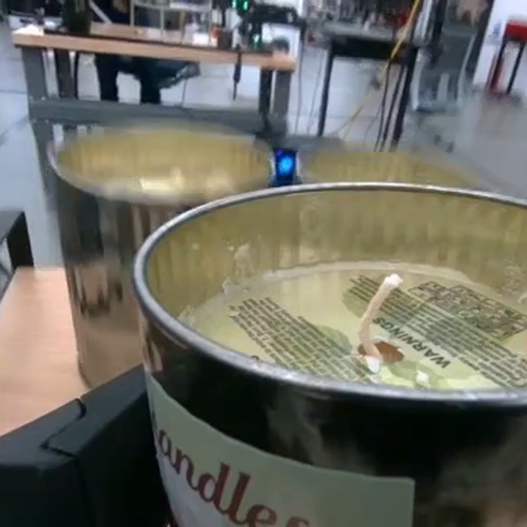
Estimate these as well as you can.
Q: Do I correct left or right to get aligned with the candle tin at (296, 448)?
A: I'm going with left.
